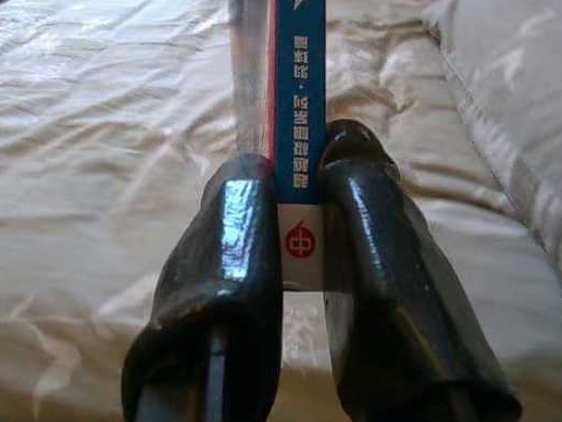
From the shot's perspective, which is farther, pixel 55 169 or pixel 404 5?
pixel 404 5

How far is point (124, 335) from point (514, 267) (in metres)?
0.301

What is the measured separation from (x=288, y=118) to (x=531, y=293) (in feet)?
1.014

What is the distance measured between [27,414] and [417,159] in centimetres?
40.2

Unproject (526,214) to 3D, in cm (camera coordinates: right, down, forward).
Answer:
(20.4, 0.3, 36.0)

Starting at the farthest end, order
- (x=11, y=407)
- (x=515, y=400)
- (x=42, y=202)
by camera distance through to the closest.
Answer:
(x=42, y=202) → (x=11, y=407) → (x=515, y=400)

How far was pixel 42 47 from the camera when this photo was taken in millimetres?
664

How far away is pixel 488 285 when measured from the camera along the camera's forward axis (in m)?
0.328

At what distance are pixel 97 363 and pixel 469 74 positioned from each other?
1.567ft

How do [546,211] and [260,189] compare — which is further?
[546,211]

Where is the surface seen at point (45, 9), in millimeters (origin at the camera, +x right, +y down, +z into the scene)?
(-426, -364, 775)

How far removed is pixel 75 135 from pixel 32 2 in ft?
1.610

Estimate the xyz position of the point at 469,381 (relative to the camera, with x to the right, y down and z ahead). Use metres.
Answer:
(0.030, 0.027, 0.069)

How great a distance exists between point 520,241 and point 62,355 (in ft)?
1.202

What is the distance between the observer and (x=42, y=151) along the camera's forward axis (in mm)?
469

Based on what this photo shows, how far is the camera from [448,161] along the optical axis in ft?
1.442

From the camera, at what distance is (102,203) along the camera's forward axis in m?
0.409

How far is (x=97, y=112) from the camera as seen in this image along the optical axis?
1.721 feet

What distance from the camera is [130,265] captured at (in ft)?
1.164

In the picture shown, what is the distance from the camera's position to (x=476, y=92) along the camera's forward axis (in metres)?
0.469

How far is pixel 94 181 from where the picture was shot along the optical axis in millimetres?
432

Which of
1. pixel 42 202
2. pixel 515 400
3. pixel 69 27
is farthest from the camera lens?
pixel 69 27

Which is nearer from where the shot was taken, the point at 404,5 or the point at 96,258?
the point at 96,258
